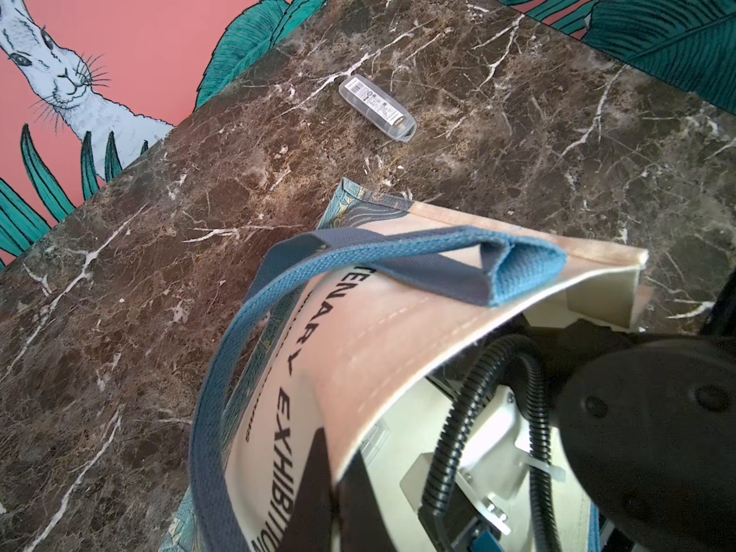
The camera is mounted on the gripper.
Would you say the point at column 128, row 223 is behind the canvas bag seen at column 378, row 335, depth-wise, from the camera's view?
yes
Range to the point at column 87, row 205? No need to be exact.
approximately 42 cm
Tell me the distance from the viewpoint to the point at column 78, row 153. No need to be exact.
approximately 40 cm
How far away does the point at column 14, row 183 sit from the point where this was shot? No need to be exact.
approximately 36 cm
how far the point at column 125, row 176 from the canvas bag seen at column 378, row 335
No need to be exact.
approximately 54 cm
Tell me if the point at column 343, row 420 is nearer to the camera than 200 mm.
yes
